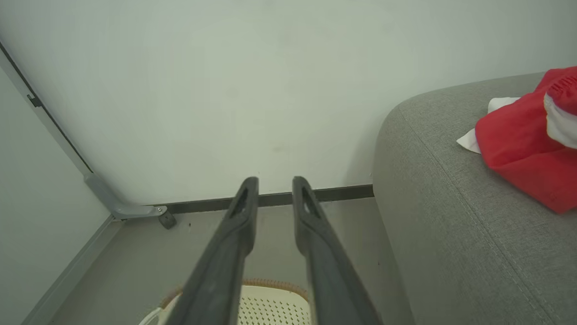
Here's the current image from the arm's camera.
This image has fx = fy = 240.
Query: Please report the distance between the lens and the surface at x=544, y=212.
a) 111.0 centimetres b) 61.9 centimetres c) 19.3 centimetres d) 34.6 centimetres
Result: c
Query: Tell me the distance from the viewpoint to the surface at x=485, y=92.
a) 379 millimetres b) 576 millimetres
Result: a
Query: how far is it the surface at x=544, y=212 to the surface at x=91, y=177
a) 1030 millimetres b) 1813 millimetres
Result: a
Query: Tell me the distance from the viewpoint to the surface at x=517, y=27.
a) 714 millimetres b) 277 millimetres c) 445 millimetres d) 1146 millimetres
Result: c
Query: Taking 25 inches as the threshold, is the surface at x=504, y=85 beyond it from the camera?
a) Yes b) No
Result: b
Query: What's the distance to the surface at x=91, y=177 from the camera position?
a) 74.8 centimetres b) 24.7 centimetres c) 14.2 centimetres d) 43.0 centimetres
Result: a
